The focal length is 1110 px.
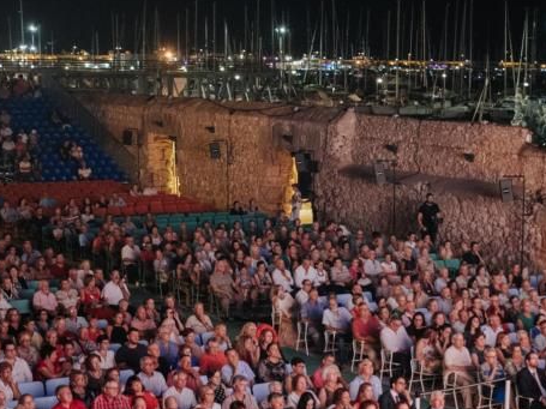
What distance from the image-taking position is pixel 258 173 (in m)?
24.6

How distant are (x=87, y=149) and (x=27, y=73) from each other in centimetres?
1184

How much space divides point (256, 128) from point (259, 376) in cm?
1421

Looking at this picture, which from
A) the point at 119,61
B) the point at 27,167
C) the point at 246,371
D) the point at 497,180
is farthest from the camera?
the point at 119,61

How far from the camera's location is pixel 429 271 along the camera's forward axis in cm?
1493

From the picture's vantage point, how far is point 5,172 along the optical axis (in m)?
29.8

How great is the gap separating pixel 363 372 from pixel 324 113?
13324mm

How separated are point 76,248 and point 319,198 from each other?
5.42m

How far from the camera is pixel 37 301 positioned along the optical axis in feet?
44.2

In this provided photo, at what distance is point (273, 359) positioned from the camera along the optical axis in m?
10.7

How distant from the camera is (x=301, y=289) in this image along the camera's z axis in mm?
14257

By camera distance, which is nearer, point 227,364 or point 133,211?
point 227,364

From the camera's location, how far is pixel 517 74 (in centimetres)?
6077

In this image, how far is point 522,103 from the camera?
5891 centimetres

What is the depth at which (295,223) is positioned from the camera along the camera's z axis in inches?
805

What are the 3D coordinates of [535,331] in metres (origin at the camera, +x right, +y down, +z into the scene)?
(2.92, 1.41, 12.05)

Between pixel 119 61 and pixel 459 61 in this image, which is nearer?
pixel 119 61

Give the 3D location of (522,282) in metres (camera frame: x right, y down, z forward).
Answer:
(3.37, 1.05, 14.72)

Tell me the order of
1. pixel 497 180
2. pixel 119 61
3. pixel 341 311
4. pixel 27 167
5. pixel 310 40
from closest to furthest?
pixel 341 311 → pixel 497 180 → pixel 27 167 → pixel 119 61 → pixel 310 40

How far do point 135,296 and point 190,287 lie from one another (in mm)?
1136

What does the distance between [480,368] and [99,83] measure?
1570 inches

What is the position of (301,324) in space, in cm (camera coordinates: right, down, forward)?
(36, 150, 1382)
